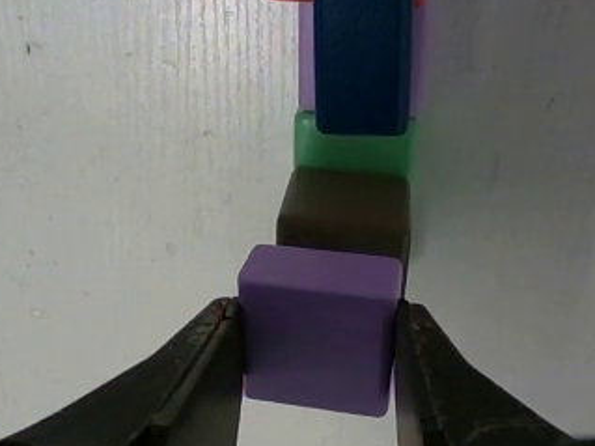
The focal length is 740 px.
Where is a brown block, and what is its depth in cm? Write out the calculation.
Position in the image: (332, 209)
Opposite edges: (282, 202), (410, 221)
Size in pixels = sqrt((410 - 282)^2 + (221 - 202)^2) = 129 px
Real size: about 2.8 cm
Distance = focal length * real size / size in pixels = 740 * 2.8 / 129 = 16.1 cm
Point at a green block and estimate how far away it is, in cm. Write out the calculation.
Position in the image: (387, 155)
Opposite edges: (295, 140), (413, 149)
Size in pixels = sqrt((413 - 295)^2 + (149 - 140)^2) = 118 px
Real size: about 2.9 cm
Distance = focal length * real size / size in pixels = 740 * 2.9 / 118 = 18.2 cm
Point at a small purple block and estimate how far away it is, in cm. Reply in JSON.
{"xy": [316, 308], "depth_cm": 13.6}
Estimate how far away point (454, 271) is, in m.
0.227
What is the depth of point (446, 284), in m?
0.229
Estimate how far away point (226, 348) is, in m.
0.124
